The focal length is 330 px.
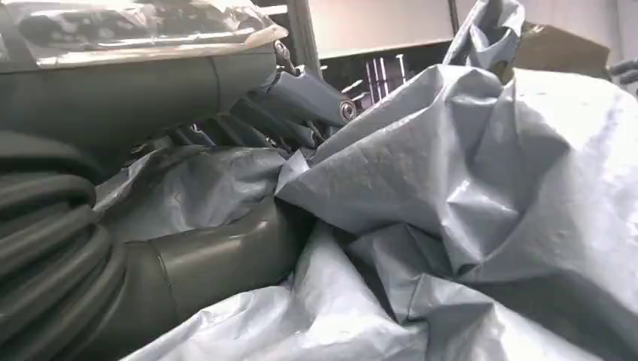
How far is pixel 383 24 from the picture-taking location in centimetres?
298.3

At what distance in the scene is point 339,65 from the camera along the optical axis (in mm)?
3030

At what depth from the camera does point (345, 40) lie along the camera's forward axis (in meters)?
2.880
